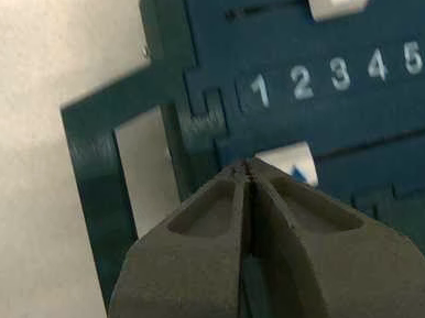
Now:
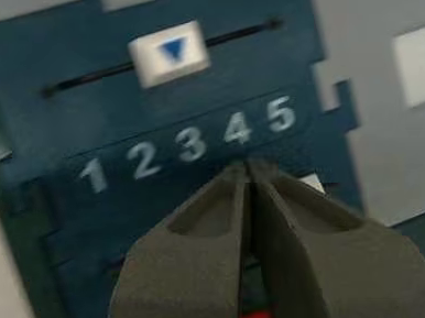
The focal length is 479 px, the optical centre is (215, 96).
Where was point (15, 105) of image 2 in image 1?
[205, 24]
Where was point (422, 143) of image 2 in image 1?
out of view
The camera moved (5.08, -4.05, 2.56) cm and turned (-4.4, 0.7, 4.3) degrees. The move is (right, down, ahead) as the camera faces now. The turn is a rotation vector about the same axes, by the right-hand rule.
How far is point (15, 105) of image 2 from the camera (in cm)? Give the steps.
In image 1: (205, 24)
Lens distortion: small
Corrected for the turn = (205, 24) rotated by (4.4, -0.7, -4.3) degrees = (192, -13)
Disparity in x = 192 - 15 = 177 px
Pixels from centre = 192 - 215 = -23 px
Depth = (focal length · move right - pixels from centre · move ahead) / disparity = (479 · 5.08 - (-23) · 2.56) / 177 = (2433.32 - (-58.88)) / 177 = 2492.2 / 177 = 14.1 cm
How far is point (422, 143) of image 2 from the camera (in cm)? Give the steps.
In image 1: out of view, so can't triangulate
Estimated depth ≈ 17.1 cm
